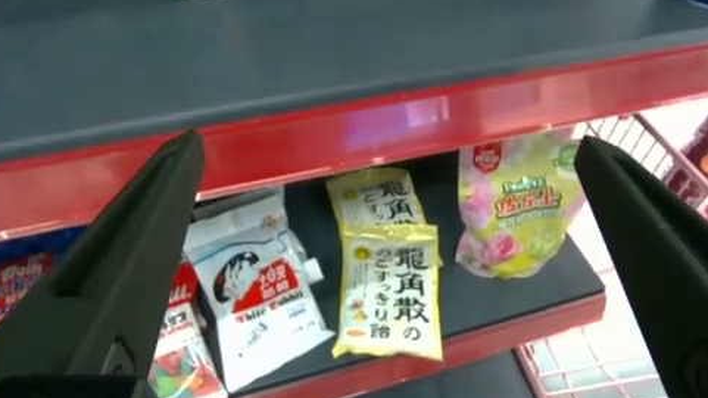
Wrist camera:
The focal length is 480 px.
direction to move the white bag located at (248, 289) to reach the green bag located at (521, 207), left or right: right
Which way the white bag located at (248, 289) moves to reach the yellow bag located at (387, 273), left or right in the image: right.
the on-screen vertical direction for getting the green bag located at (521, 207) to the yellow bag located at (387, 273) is down
